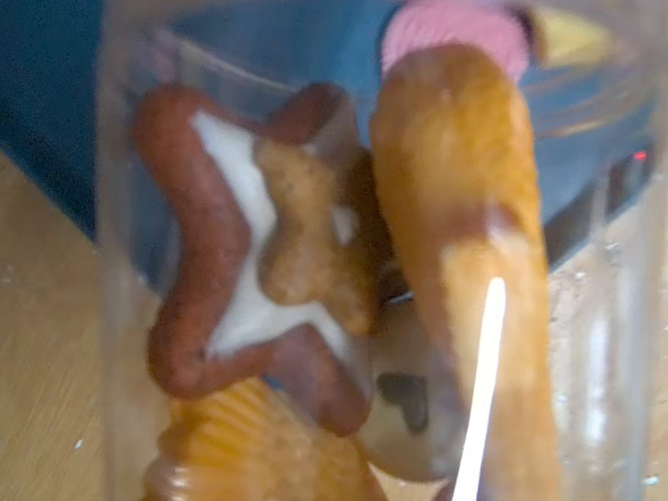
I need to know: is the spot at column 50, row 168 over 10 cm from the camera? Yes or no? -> Yes.
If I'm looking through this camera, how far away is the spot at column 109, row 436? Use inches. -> Approximately 7.6 in.
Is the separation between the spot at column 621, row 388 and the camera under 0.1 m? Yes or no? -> No.
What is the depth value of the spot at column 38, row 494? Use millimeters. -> Approximately 209 mm.
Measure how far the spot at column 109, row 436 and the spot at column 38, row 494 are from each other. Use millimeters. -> Approximately 52 mm.
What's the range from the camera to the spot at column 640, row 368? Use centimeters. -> Approximately 17.3 cm.
